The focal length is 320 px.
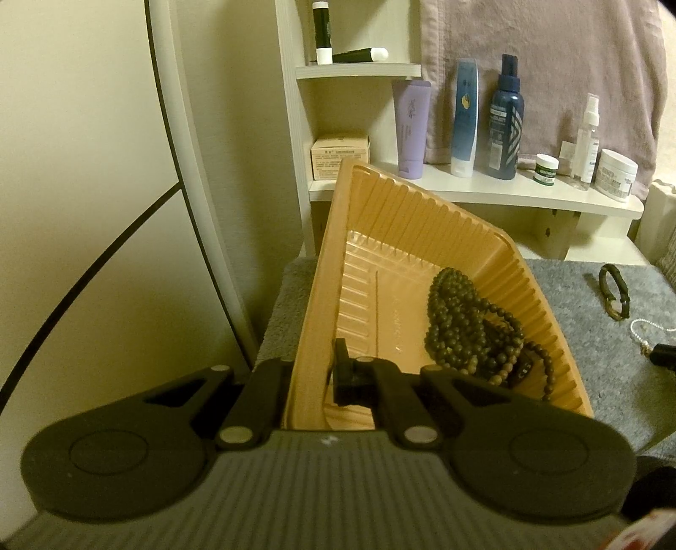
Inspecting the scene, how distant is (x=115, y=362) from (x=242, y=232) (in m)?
0.279

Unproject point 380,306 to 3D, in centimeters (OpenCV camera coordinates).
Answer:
(3.8, 3.1, 24.4)

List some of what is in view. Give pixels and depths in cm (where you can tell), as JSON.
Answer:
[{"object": "orange ribbed tray", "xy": [422, 220], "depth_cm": 30.2}, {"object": "grey mat", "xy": [613, 380]}]

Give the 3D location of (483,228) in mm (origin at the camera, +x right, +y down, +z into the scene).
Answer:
(160, -40, 302)

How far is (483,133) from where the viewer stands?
316 mm

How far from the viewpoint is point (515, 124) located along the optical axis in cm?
28.3

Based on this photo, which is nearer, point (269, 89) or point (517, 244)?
point (269, 89)

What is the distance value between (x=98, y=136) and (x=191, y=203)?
18.1 centimetres

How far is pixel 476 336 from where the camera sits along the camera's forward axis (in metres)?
0.226

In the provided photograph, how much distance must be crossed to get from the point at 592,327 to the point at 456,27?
1.192 ft

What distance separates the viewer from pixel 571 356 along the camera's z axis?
0.172 metres

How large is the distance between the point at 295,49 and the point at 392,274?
0.232 metres

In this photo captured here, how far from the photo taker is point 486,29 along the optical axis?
0.818 ft

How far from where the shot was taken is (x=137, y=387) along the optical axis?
28.4cm

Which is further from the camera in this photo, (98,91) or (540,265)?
(540,265)

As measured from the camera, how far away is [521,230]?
0.410 metres

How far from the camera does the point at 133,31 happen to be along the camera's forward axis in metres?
0.221

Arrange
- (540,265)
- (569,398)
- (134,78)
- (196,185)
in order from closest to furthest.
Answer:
(569,398)
(134,78)
(540,265)
(196,185)
